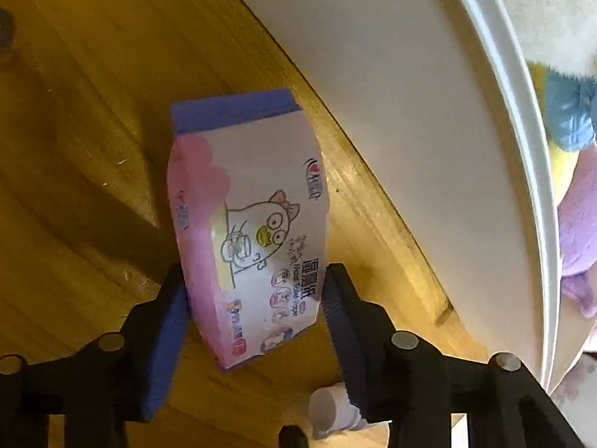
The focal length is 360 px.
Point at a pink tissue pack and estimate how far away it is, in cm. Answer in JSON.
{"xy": [248, 198], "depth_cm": 9.4}
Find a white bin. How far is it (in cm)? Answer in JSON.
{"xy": [459, 111], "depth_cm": 9.1}
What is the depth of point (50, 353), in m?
0.126
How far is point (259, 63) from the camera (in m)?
0.129
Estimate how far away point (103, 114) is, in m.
0.114
